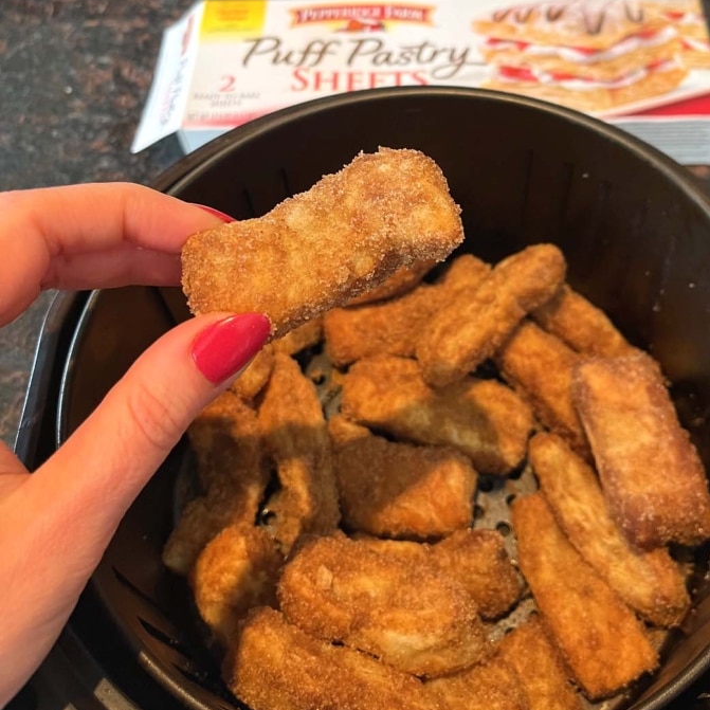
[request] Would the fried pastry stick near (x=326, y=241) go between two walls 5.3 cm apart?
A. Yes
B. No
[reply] A.
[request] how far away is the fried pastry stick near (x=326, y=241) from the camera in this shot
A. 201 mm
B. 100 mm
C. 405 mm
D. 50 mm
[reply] C.
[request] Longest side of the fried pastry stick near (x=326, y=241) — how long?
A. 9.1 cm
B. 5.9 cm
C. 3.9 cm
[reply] A.
